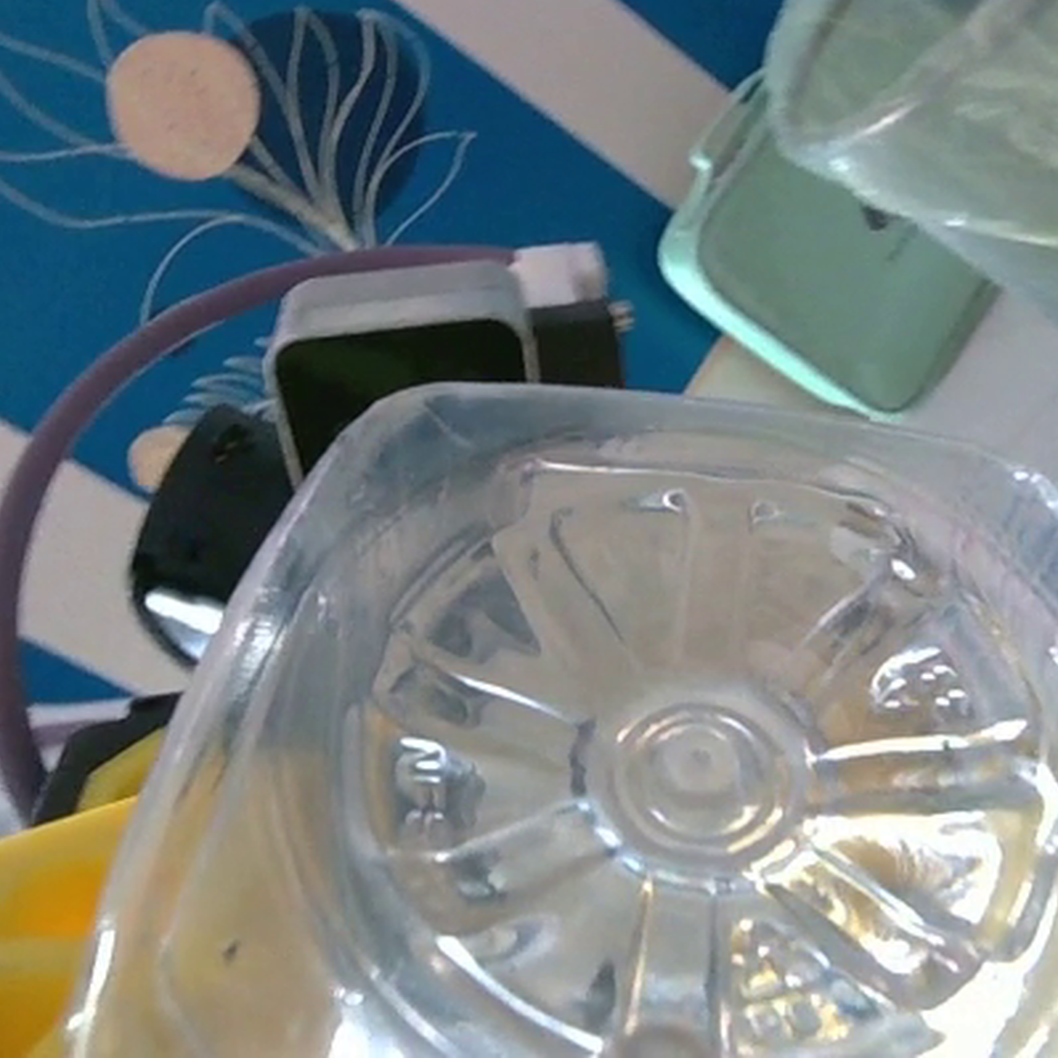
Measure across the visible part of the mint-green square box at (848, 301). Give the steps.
Physical span ≈ 25.0 cm
Edge pixels: (689, 157), (937, 382)
Span in the image = √((937 − 689)² + (382 − 157)²) = 335 px
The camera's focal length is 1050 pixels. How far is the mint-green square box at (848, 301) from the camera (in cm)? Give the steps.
Distance = focal length × physical span ÷ span in the image = 1050 × 25.0 ÷ 335 = 78.4 cm
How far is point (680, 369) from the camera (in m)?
0.865
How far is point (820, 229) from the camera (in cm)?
74.8
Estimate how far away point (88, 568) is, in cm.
73.8
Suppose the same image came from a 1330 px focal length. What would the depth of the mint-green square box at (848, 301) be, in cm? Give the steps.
Distance = focal length × physical span ÷ span in the image = 1330 × 25.0 ÷ 335 = 99.3 cm
